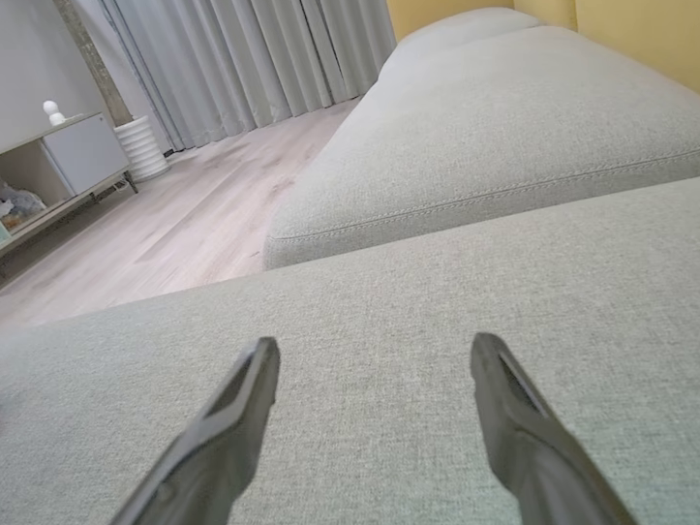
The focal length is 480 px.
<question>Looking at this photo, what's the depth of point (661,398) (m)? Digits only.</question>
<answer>0.16</answer>
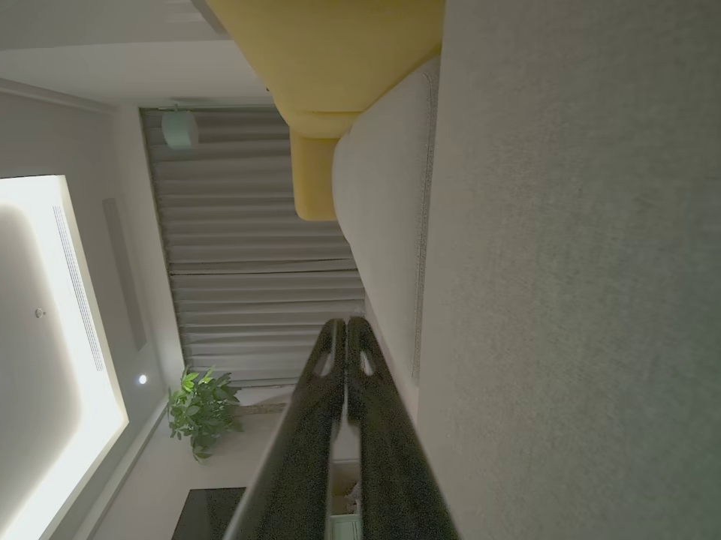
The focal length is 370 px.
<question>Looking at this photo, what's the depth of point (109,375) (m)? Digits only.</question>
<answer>2.86</answer>
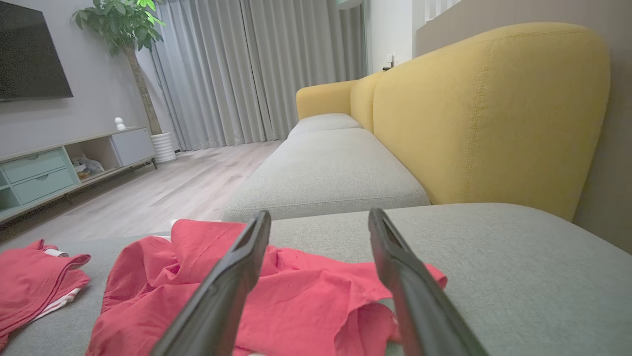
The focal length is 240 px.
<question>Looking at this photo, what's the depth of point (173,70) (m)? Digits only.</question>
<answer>3.38</answer>
